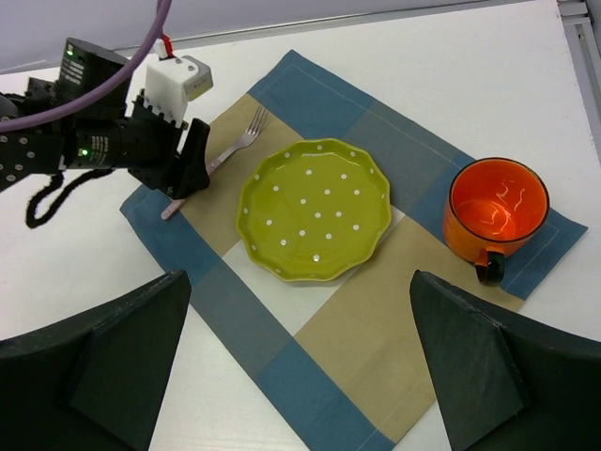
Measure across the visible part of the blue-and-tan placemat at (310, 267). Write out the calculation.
Physical span ≈ 36.7 cm
Edge pixels: (232, 354), (431, 133)
Span in the image = sqrt((431 - 232)^2 + (354 - 133)^2) = 297 px
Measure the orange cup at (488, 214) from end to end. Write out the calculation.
Physical span ≈ 10.9 cm
Edge pixels: (459, 255), (524, 166)
Span in the image = sqrt((524 - 459)^2 + (255 - 166)^2) = 110 px
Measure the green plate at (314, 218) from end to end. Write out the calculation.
Physical span ≈ 18.9 cm
Edge pixels: (246, 246), (382, 175)
Span in the image = sqrt((382 - 246)^2 + (246 - 175)^2) = 153 px
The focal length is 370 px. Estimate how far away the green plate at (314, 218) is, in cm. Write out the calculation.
Depth = focal length * physical span / span in the image = 370 * 18.9 / 153 = 45.7 cm
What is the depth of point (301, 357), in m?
0.408
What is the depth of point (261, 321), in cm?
43.3
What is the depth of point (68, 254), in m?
0.538
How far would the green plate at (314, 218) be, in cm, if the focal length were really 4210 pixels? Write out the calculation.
Depth = focal length * physical span / span in the image = 4210 * 18.9 / 153 = 520.1 cm
